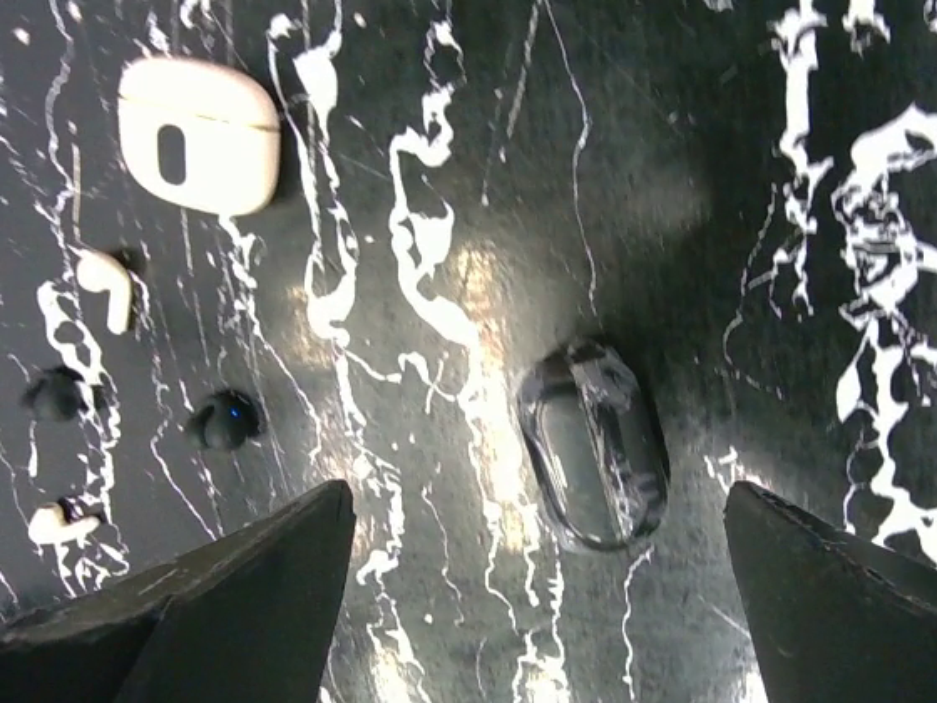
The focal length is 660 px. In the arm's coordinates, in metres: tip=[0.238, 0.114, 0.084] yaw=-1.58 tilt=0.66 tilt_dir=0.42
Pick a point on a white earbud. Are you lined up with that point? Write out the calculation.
White earbud: pixel (97, 271)
Spot straight below the gripper: (586, 430)
Gap right in the image ≈ -0.190 m
Gap up in the image ≈ 0.043 m
Image right, in the arm's axes = (cos(yaw), sin(yaw)) = (cos(-1.58), sin(-1.58)) = (-0.009, -1.000)
Image up, in the arm's axes = (-sin(yaw), cos(yaw)) = (1.000, -0.009)
Move = gap right · image right + gap up · image up = -0.190 · (-0.009, -1.000) + 0.043 · (1.000, -0.009) = (0.045, 0.190) m
Target = tip + move = (0.238, 0.114) + (0.045, 0.190) = (0.283, 0.304) m
Distance to move = √(0.045² + 0.190²) = 0.195 m
Lined up (within 0.02 m)? 0.195 ≥ 0.02, so no
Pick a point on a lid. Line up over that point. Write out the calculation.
Lid: pixel (198, 87)
Spot straight below the gripper: (586, 430)
Gap right in the image ≈ -0.120 m
Gap up in the image ≈ 0.100 m
Image right, in the arm's axes = (cos(yaw), sin(yaw)) = (cos(-1.58), sin(-1.58)) = (-0.009, -1.000)
Image up, in the arm's axes = (-sin(yaw), cos(yaw)) = (1.000, -0.009)
Move = gap right · image right + gap up · image up = -0.120 · (-0.009, -1.000) + 0.100 · (1.000, -0.009) = (0.101, 0.119) m
Target = tip + move = (0.238, 0.114) + (0.101, 0.119) = (0.339, 0.233) m
Distance to move = √(0.101² + 0.119²) = 0.156 m
Already lined up (within 0.02 m)? 0.156 ≥ 0.02, so no
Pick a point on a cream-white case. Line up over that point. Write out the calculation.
Cream-white case: pixel (225, 116)
Spot straight below the gripper: (586, 430)
Gap right in the image ≈ -0.113 m
Gap up in the image ≈ 0.092 m
Image right, in the arm's axes = (cos(yaw), sin(yaw)) = (cos(-1.58), sin(-1.58)) = (-0.009, -1.000)
Image up, in the arm's axes = (-sin(yaw), cos(yaw)) = (1.000, -0.009)
Move = gap right · image right + gap up · image up = -0.113 · (-0.009, -1.000) + 0.092 · (1.000, -0.009) = (0.093, 0.112) m
Target = tip + move = (0.238, 0.114) + (0.093, 0.112) = (0.331, 0.226) m
Distance to move = √(0.093² + 0.112²) = 0.146 m
Already lined up (within 0.02 m)? 0.146 ≥ 0.02, so no
